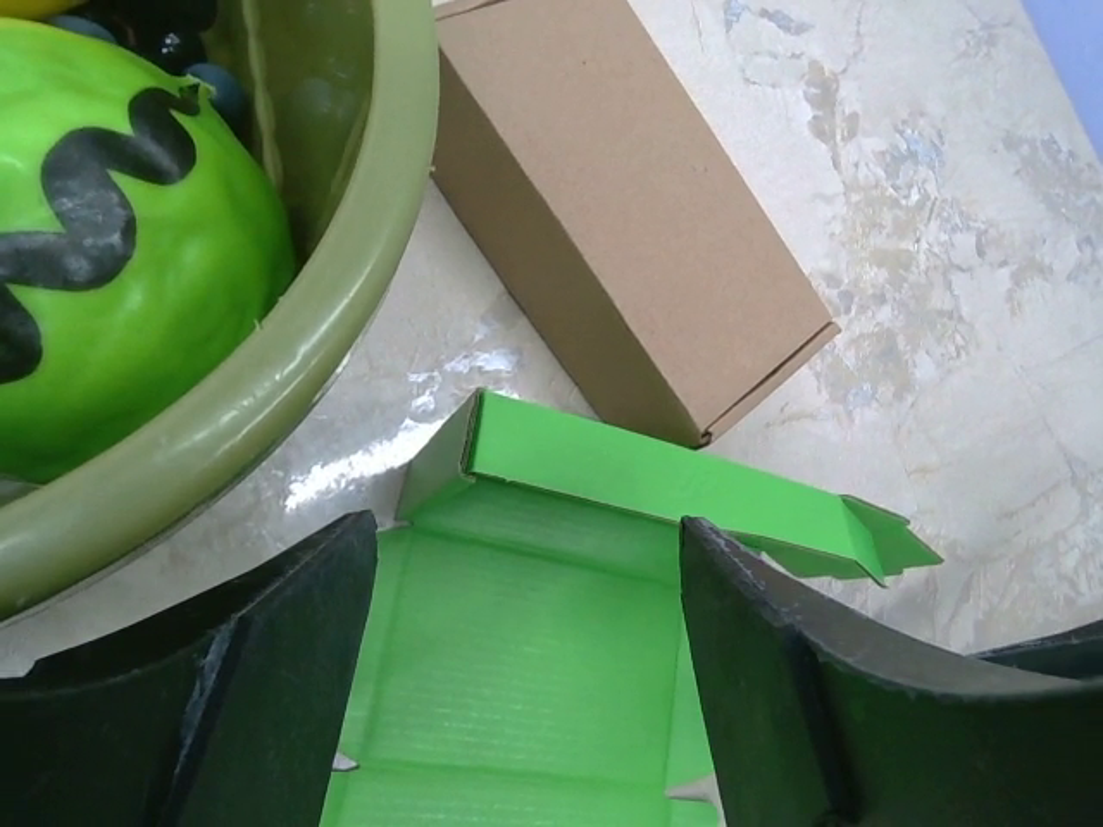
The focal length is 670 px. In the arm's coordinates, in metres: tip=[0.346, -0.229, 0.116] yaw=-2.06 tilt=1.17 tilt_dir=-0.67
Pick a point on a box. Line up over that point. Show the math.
Box: pixel (583, 171)
Spot straight below the gripper: (425, 563)
Gap right in the picture ≈ 0.037 m
Gap up in the picture ≈ 0.135 m
Picture right, in the arm's axes = (cos(yaw), sin(yaw)) = (cos(-2.06), sin(-2.06)) = (-0.470, -0.883)
Picture up, in the arm's axes = (-sin(yaw), cos(yaw)) = (0.883, -0.470)
Move = gap right · picture right + gap up · picture up = 0.037 · (-0.470, -0.883) + 0.135 · (0.883, -0.470) = (0.102, -0.096) m
New position = tip + move = (0.346, -0.229) + (0.102, -0.096) = (0.448, -0.325) m
Length of the move = √(0.102² + (-0.096)²) = 0.140 m
Lined up before moving (within 0.02 m)? 0.140 ≥ 0.02, so no
